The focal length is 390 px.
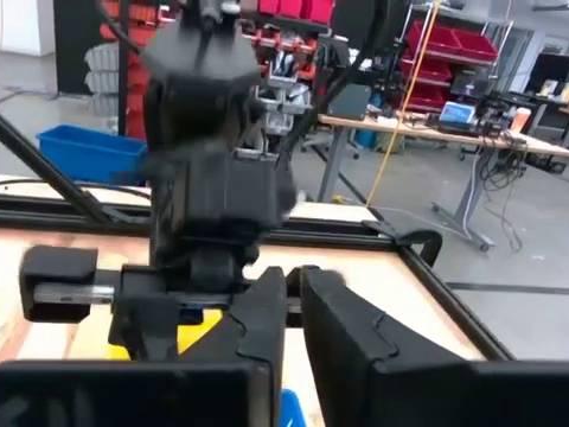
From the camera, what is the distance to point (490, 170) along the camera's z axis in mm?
2876

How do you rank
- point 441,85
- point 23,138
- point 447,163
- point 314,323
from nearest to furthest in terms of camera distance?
1. point 314,323
2. point 23,138
3. point 441,85
4. point 447,163

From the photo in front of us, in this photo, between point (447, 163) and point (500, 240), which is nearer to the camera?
point (500, 240)

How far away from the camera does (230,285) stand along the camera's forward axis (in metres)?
0.215

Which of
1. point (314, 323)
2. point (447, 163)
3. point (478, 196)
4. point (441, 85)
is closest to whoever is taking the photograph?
point (314, 323)

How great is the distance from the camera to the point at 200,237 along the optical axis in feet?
0.660

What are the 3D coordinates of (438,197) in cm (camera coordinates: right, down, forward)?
(142.5, -14.9, 372.5)

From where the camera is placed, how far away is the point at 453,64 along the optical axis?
4.175 metres

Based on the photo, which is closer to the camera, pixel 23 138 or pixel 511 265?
pixel 23 138

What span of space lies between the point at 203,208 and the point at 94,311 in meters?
0.326

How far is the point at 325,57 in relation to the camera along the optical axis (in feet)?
7.181

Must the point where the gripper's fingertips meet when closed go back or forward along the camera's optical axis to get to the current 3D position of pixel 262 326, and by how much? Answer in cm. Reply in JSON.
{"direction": "back", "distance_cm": 4.1}

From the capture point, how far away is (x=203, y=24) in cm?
22.1

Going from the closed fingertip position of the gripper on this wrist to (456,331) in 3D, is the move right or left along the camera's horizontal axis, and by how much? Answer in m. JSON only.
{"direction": "right", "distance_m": 0.230}

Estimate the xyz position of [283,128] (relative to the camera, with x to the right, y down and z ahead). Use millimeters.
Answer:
(-9, -485, 2216)

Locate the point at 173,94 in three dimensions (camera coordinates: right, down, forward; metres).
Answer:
(-0.060, -0.064, 0.202)

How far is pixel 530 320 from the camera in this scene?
2.166 meters

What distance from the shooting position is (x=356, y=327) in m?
0.070

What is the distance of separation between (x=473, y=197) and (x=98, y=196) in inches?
111.98

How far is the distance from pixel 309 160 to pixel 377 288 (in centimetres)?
322.6

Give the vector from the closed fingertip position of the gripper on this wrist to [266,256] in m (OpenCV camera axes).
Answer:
(-0.032, 0.048, 0.494)

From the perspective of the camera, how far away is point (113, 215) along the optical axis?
56.5cm

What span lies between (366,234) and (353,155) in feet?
12.385

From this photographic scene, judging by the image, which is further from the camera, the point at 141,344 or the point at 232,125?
the point at 232,125

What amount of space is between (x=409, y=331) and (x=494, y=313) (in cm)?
241.9

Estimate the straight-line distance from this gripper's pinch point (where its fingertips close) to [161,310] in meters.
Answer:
0.102

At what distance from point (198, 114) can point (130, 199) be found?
509 millimetres
